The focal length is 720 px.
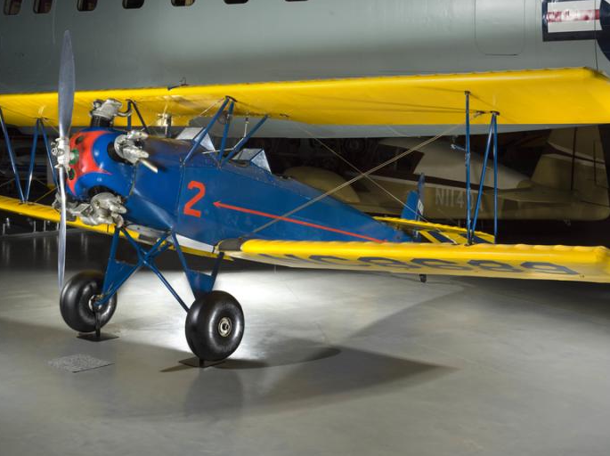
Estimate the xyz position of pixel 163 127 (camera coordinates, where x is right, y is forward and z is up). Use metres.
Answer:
(-1.23, 6.23, 0.87)

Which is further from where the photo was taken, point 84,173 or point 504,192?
point 504,192

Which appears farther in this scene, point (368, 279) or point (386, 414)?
point (368, 279)

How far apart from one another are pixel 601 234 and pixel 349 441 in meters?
11.1

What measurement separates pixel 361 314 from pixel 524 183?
7326 mm

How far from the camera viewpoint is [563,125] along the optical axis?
6.38 meters

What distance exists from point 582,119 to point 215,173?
2.98 metres

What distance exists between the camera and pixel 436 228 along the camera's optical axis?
25.4 feet

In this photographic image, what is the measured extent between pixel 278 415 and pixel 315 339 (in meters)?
1.73

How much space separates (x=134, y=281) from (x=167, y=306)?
140 centimetres

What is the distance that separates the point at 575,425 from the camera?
163 inches

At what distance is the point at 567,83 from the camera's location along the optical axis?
4.73m

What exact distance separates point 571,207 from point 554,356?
7698 mm

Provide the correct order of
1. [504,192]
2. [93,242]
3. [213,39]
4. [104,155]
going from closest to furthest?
[104,155] < [213,39] < [93,242] < [504,192]

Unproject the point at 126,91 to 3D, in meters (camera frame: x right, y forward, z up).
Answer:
(-1.49, 5.96, 1.14)

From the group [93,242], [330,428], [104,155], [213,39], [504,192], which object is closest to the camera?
[330,428]

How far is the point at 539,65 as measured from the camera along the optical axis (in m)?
6.80

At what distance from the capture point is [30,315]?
642 centimetres

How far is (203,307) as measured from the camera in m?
5.03

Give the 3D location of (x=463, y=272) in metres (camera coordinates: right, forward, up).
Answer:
(1.11, 5.06, -0.31)

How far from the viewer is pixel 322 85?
521 centimetres

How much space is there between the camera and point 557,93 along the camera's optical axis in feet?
16.5

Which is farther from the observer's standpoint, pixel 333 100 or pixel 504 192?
pixel 504 192
